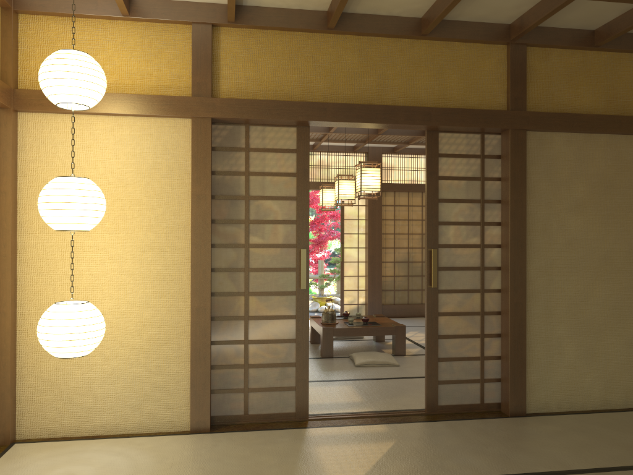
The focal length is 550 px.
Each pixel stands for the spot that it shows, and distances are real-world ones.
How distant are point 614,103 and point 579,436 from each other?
262cm

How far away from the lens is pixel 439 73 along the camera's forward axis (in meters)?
4.22

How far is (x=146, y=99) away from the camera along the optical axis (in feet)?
12.5

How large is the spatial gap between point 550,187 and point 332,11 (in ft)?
7.15

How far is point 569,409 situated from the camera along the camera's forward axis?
14.4 feet

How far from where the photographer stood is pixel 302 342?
13.7ft

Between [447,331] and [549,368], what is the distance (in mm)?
863

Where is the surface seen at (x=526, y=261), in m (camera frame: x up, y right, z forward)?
(-0.19, 1.64, 4.28)

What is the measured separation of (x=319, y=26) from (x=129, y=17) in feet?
4.38

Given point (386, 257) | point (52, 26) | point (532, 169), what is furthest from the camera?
point (386, 257)

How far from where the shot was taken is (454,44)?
13.9 feet

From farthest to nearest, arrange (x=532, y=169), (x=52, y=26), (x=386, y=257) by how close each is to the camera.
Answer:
(x=386, y=257) > (x=532, y=169) > (x=52, y=26)

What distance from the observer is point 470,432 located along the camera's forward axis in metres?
3.86

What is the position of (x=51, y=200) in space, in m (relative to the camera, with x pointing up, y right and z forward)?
(0.20, -1.44, 2.98)

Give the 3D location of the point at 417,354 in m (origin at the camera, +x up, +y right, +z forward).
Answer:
(-1.39, 1.20, 6.50)

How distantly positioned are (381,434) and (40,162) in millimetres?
3011

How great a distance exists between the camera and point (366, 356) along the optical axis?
6.01 meters

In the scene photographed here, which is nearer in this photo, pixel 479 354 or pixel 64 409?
pixel 64 409

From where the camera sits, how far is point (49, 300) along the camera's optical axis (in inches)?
148

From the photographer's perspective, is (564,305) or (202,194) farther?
(564,305)

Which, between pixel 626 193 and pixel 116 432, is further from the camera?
pixel 626 193

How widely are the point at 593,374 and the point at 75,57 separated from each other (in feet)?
14.3

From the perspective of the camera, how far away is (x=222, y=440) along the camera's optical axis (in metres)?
3.71
